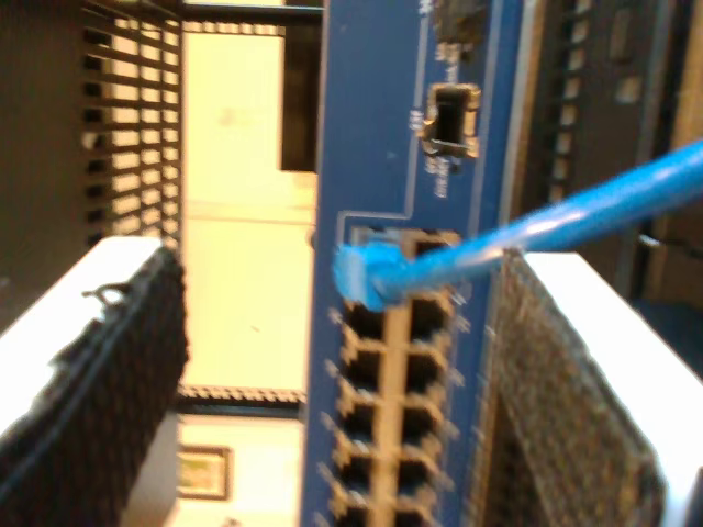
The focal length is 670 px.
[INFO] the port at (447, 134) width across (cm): 1.1
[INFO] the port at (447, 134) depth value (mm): 151
